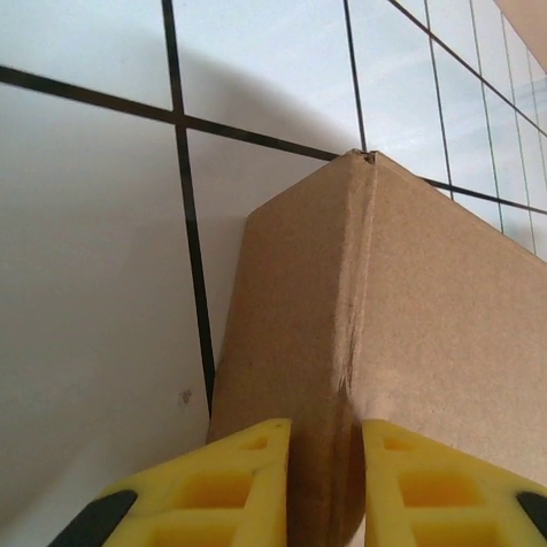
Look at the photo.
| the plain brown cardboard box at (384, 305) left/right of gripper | right |
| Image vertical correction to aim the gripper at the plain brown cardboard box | up |
